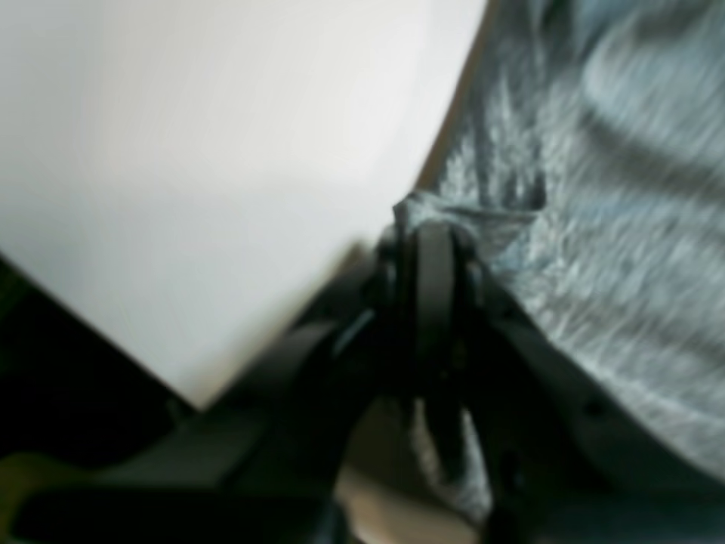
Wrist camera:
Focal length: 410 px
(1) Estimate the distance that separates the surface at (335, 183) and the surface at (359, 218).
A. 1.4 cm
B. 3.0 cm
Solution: A
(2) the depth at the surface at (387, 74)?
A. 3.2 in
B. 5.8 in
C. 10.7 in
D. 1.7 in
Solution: B
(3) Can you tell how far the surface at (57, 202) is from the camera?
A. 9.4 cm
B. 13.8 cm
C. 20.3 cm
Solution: B
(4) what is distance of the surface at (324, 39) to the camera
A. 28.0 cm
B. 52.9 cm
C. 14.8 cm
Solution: C
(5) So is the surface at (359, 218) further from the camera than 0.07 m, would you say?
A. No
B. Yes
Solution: B
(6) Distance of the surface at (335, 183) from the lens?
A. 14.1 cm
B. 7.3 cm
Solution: A
